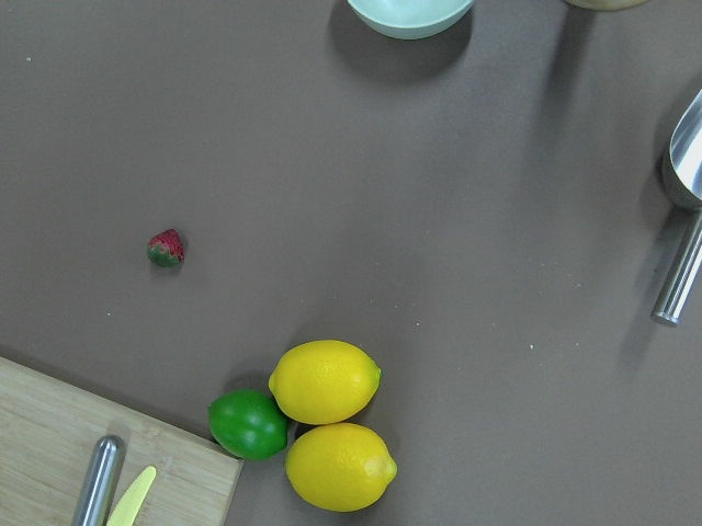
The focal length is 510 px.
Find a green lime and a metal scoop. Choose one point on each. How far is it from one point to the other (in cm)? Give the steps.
Green lime: pixel (247, 422), depth ≈ 41.1 cm
Metal scoop: pixel (683, 159), depth ≈ 40.3 cm
Offset across the image ≈ 40.8 cm
Depth offset = 41.1 − 40.3 = 0.8 cm
Straight-line distance = √(offset across the image² + depth offset²) = √(40.8² + 0.8²) = 40.8 cm
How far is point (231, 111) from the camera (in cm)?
49.4
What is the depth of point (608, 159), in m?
0.440
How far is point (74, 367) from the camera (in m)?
0.487
